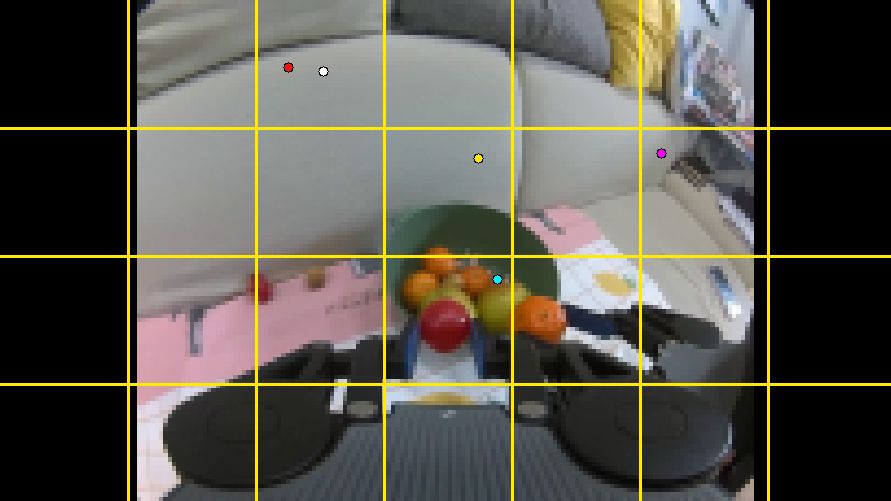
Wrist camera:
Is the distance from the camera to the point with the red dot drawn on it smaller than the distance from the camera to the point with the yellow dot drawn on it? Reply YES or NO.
YES
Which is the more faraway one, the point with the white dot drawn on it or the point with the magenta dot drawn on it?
point with the magenta dot drawn on it
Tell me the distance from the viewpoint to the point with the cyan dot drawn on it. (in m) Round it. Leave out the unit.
0.37
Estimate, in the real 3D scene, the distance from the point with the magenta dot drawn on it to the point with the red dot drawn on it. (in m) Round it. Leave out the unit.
0.94
